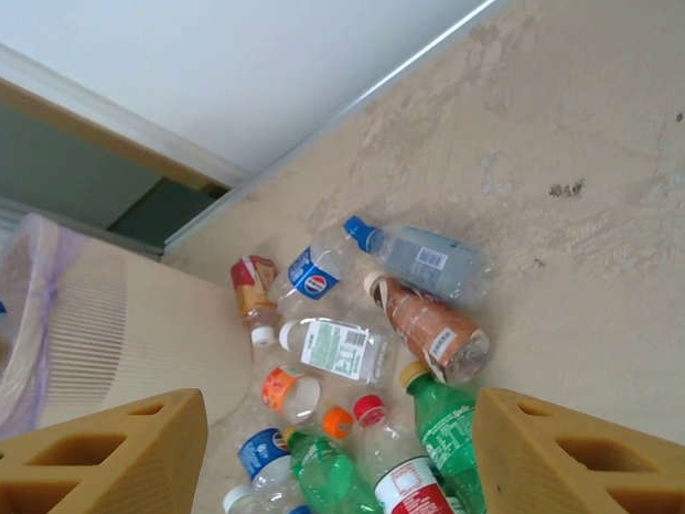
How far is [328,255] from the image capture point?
1.759ft

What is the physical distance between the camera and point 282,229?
27.25 inches

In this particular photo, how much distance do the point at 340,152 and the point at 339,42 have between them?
170mm

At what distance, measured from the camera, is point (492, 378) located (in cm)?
40.6

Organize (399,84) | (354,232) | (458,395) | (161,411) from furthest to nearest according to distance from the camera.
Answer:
(399,84) → (354,232) → (458,395) → (161,411)

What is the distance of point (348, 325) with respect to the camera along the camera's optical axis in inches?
19.36

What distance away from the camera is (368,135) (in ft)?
2.04

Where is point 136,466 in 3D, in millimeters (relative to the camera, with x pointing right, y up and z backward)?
(-31, -31, -64)

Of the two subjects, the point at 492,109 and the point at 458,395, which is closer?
the point at 458,395

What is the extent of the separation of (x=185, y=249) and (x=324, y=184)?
40.1 cm

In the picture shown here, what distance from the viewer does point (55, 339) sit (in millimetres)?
439

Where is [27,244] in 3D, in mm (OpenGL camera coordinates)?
(-367, 15, -497)

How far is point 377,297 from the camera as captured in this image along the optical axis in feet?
1.58

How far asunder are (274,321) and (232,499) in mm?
222

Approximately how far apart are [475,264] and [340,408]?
0.694 feet

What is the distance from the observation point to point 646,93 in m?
0.39

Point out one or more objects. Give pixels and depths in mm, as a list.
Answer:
- bin [96,332]: 477 mm
- green bottle [446,425]: 361 mm
